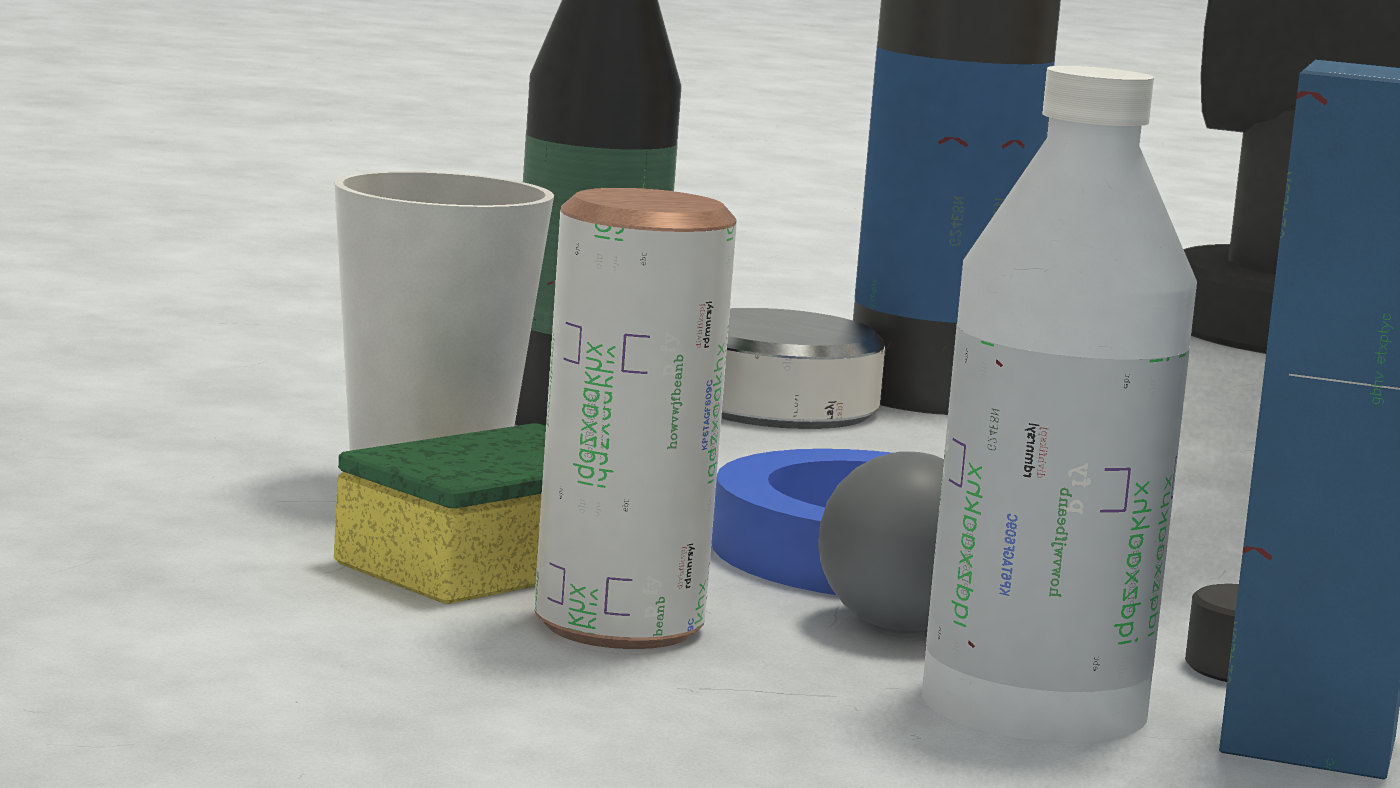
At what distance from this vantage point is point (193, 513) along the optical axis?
3.279 ft

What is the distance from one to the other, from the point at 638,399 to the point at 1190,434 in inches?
17.32

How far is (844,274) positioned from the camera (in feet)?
5.14

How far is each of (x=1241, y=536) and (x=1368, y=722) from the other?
0.26 meters

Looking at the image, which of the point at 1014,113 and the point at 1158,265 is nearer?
the point at 1158,265

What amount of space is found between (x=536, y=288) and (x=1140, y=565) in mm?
285

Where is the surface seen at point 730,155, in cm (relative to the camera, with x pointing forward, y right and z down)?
(200.1, 2.1, -16.3)

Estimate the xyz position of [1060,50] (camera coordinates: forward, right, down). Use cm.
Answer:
(297.4, 36.6, -34.9)

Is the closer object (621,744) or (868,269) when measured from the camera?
(621,744)

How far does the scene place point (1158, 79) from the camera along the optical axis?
2754mm

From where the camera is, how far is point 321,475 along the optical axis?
1.06 meters

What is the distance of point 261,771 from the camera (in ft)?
2.49

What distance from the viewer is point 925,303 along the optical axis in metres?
1.23

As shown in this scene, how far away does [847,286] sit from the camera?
60.31 inches

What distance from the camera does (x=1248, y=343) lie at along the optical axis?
1.44 meters

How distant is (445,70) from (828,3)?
1.04 metres

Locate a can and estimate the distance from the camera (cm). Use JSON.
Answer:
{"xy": [800, 369], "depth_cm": 118.6}

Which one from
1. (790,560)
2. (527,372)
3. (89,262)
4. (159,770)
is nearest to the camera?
(159,770)
